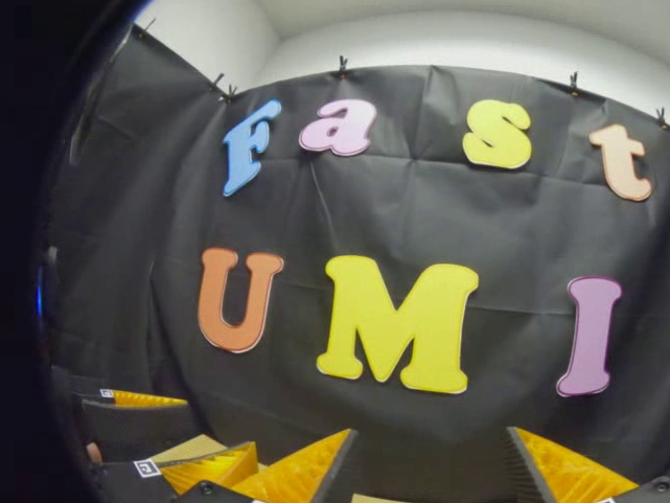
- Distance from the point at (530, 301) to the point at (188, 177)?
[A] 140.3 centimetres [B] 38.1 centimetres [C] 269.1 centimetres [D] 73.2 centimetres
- [A]
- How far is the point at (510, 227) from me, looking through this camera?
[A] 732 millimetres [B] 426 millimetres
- [A]
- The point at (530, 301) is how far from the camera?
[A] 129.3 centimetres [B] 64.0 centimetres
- [B]
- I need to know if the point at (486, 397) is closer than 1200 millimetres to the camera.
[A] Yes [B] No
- [A]
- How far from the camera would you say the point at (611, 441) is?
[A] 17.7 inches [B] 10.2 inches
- [A]
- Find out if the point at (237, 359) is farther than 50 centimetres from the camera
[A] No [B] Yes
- [B]
